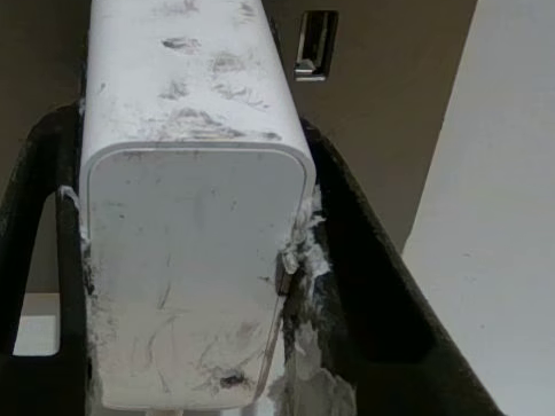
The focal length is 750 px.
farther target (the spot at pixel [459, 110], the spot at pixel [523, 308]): the spot at pixel [523, 308]
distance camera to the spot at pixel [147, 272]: 4.0 inches
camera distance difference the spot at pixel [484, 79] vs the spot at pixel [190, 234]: 2.3 inches
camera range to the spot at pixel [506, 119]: 6.5 inches
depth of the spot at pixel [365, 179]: 6.3 inches
